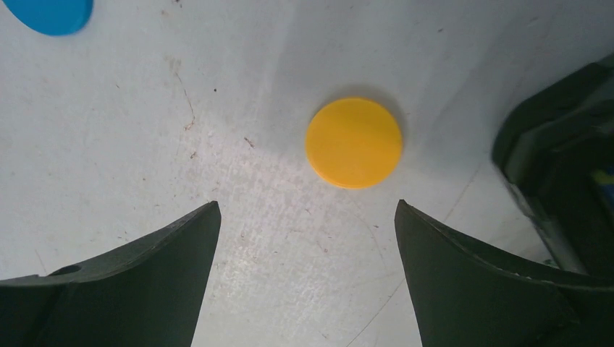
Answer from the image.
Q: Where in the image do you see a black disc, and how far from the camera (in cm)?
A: Not visible.
Q: Can you see a yellow disc?
A: Yes.
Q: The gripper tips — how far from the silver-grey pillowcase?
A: Not visible.
